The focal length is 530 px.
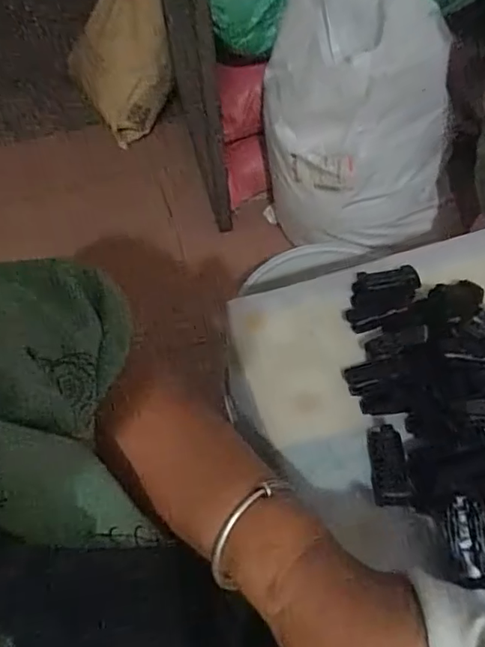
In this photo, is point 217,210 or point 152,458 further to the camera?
point 217,210

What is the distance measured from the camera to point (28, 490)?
0.220m

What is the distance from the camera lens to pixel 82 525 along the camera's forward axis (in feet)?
0.784

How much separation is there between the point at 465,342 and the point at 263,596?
0.214 meters

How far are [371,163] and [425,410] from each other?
0.691 meters

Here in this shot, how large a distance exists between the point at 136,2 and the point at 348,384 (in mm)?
1187

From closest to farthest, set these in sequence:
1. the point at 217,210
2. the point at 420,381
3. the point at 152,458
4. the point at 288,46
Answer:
the point at 152,458
the point at 420,381
the point at 288,46
the point at 217,210

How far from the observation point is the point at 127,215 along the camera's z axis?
1427mm

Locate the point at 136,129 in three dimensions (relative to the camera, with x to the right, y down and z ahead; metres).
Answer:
(-0.280, -0.515, 1.415)

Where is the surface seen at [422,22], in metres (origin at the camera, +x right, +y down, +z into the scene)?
(0.336, -0.561, 0.968)

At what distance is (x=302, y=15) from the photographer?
0.964 meters

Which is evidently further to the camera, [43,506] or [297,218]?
[297,218]

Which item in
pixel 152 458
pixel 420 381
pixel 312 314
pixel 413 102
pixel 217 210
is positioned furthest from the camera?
pixel 217 210

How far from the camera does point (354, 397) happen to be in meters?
0.370

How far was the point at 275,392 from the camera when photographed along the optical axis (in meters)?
0.374

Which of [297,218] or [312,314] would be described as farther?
[297,218]

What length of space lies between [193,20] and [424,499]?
47.56 inches

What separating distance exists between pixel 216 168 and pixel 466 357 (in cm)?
103.9

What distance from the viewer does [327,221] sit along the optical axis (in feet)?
3.388

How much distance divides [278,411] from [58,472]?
0.167 metres

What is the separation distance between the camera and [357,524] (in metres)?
0.316

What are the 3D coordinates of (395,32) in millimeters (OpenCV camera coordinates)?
(289, -549, 981)

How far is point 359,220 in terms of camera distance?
39.74 inches
